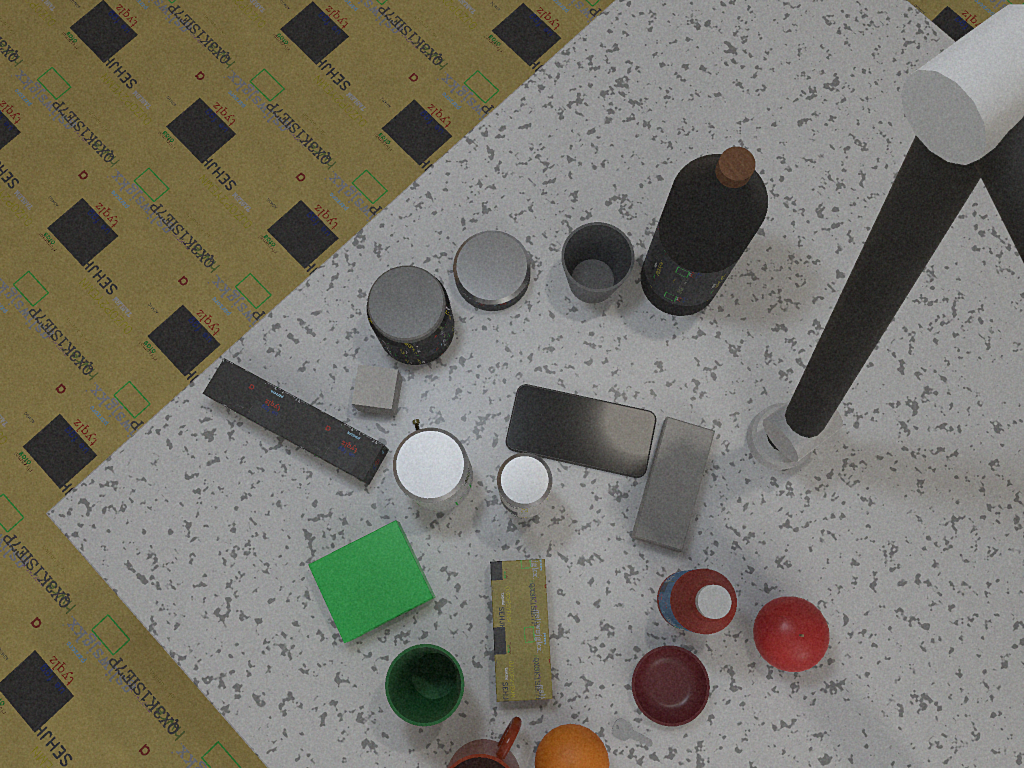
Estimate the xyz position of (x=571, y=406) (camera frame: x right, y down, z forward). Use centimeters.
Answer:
(6.5, 2.4, 110.1)

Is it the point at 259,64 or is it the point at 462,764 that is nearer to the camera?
the point at 462,764

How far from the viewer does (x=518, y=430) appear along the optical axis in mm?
1096

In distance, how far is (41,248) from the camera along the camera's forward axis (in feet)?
6.205

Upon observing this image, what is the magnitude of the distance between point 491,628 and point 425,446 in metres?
0.217

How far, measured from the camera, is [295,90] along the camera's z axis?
6.399 ft

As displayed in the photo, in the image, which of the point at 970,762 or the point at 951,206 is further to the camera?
the point at 970,762

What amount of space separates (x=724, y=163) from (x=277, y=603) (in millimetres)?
636

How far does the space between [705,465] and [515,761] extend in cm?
35.8

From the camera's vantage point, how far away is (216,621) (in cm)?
106.7

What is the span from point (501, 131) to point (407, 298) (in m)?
0.271

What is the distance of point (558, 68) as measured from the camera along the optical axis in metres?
1.190

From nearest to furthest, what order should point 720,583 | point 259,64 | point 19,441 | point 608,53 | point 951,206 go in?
point 951,206, point 720,583, point 608,53, point 19,441, point 259,64

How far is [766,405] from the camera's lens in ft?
3.634

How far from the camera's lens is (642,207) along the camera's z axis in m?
1.155

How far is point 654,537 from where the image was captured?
3.449ft

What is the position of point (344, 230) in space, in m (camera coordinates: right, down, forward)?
(-0.313, -0.287, 1.892)
